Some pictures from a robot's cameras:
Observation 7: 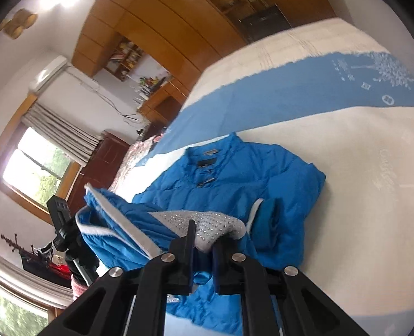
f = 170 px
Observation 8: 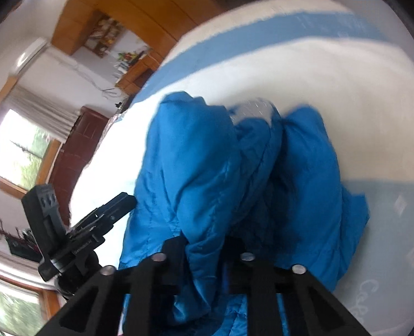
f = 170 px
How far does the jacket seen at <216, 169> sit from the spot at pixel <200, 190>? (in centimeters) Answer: 1.4
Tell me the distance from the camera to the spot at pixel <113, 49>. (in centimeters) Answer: 223.0
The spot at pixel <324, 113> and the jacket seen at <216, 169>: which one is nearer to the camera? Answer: jacket seen at <216, 169>
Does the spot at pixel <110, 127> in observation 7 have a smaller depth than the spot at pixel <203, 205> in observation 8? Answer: No.
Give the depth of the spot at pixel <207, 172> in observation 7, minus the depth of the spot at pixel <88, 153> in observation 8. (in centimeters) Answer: -168.4
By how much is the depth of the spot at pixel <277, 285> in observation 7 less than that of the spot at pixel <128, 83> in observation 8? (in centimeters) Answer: 244.9
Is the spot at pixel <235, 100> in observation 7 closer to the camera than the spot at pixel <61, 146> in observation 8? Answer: Yes.
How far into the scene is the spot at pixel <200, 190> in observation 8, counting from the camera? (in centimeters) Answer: 8.8
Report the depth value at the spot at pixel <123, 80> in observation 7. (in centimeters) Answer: 271.8
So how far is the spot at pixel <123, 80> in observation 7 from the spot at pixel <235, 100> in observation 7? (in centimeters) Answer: 319.6
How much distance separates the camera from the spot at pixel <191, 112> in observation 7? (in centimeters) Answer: 69.9
